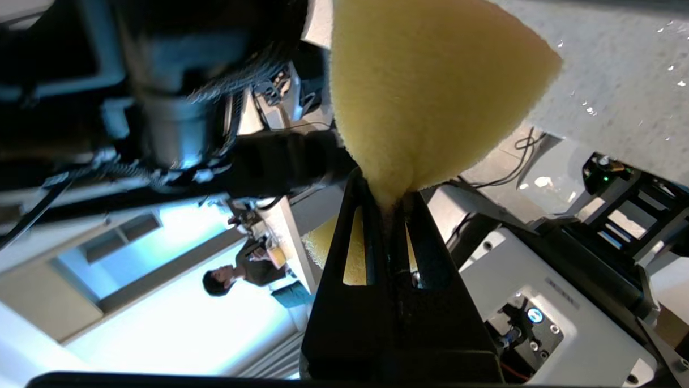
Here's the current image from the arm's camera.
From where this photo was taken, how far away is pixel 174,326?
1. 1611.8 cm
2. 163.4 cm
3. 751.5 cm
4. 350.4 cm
4. 350.4 cm
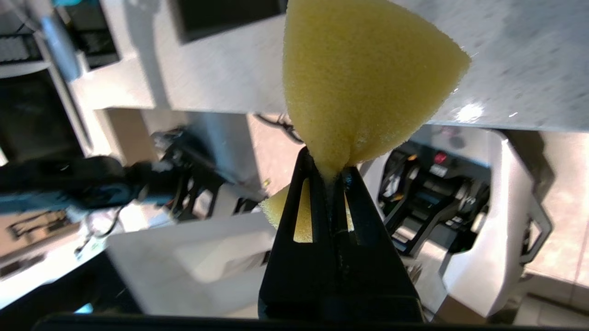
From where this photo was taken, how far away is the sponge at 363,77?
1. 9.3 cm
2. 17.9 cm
1. 9.3 cm
